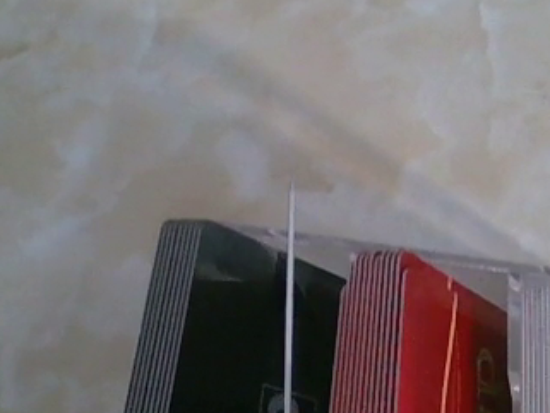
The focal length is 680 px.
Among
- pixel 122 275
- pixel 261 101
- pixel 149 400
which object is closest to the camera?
pixel 149 400

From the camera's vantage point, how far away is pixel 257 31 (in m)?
0.241

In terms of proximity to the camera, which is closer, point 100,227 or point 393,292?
point 393,292

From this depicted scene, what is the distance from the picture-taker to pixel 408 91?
0.222 meters

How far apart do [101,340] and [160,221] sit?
4.1cm

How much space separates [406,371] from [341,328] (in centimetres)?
1.4

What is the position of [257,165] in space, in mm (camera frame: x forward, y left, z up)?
(217, 5, 13)

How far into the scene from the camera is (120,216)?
0.216 meters

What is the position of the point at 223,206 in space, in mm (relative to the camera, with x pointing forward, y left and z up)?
(212, 16, 0)

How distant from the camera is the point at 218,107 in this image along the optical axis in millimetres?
229

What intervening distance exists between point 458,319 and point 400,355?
0.076 ft

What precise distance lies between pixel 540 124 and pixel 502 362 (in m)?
0.092

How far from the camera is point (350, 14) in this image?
0.239 meters

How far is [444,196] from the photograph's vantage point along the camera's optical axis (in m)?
0.204

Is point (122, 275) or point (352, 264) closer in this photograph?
point (352, 264)

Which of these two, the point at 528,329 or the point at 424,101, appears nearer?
the point at 528,329

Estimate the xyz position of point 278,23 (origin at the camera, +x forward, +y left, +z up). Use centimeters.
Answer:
(24.1, -0.1, 6.4)

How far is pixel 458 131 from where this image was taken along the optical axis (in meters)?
0.213

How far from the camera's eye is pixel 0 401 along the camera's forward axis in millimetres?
194

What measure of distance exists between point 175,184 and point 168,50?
0.054 metres

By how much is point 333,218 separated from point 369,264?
75mm

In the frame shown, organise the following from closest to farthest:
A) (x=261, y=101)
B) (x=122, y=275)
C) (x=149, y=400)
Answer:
(x=149, y=400) < (x=122, y=275) < (x=261, y=101)

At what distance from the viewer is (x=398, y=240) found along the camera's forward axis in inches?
7.88
